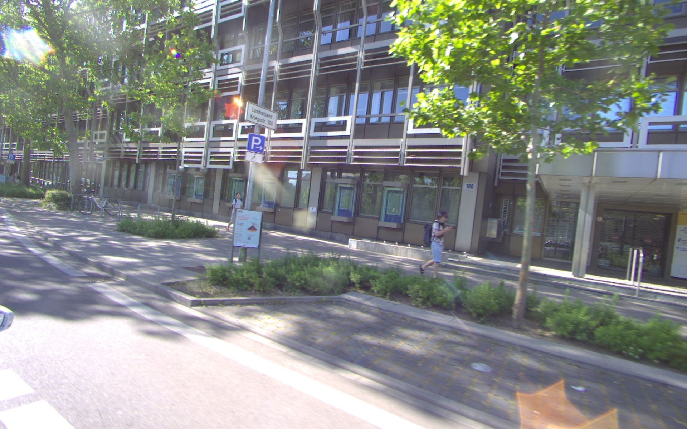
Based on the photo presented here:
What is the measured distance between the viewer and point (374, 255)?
12668mm

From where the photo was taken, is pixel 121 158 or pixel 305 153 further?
pixel 121 158

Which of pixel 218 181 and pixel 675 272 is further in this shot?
pixel 218 181

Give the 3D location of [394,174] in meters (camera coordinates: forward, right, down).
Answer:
(16.31, 2.26, -2.23)

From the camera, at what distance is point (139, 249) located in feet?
29.3

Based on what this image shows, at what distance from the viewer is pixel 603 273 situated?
1149 cm

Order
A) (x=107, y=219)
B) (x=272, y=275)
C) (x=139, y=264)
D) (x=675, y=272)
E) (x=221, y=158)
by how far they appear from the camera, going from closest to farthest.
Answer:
(x=272, y=275) < (x=139, y=264) < (x=675, y=272) < (x=107, y=219) < (x=221, y=158)

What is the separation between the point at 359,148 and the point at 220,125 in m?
9.30

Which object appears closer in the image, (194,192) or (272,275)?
(272,275)

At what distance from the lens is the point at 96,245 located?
29.1 feet

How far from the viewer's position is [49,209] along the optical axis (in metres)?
17.5

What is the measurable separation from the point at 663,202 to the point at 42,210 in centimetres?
2662

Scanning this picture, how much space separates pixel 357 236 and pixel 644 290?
33.6 feet

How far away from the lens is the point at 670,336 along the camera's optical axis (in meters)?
4.72

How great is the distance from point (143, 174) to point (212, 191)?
784 cm

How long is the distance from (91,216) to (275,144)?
912cm

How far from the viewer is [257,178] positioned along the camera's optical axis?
20473 mm

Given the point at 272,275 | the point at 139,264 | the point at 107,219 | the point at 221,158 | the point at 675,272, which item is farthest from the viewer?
the point at 221,158

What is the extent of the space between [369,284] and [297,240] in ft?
25.6

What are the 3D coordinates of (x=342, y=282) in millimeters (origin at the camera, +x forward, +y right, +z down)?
(6776, -39, 1076)

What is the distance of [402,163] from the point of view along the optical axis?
14.1 m

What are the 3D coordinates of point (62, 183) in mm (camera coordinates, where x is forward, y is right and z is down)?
(40647, -32585, -4540)

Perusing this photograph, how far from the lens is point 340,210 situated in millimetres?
16829
